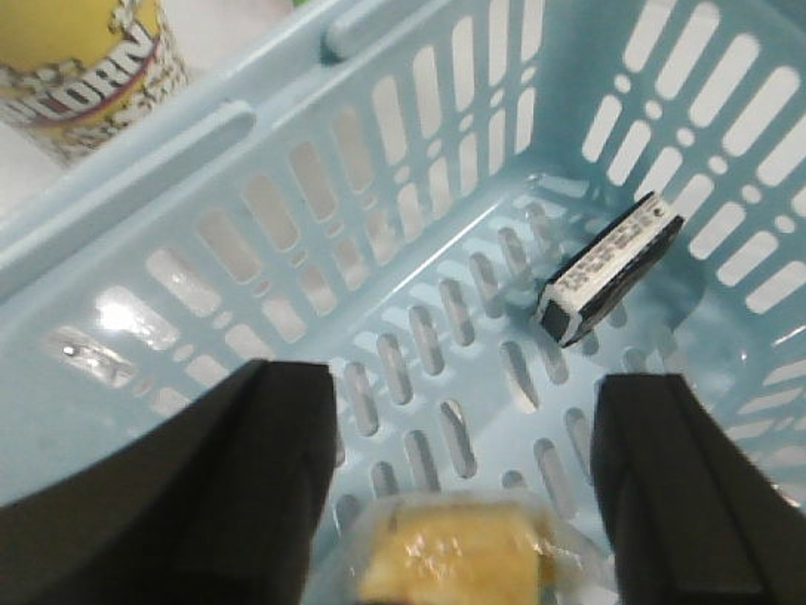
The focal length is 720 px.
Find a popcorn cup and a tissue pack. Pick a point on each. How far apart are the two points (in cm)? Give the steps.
Popcorn cup: pixel (82, 40), depth ≈ 30.5 cm
Tissue pack: pixel (612, 266), depth ≈ 33.8 cm
Gap in the image plane ≈ 24.6 cm
Depth gap = 33.8 - 30.5 = 3.3 cm
Straight-line distance = sqrt(gap in the image plane^2 + depth gap^2) = sqrt(24.6^2 + 3.3^2) = 24.8 cm
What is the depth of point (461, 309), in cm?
38.7
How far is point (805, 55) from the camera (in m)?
0.26
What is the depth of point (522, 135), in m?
0.38
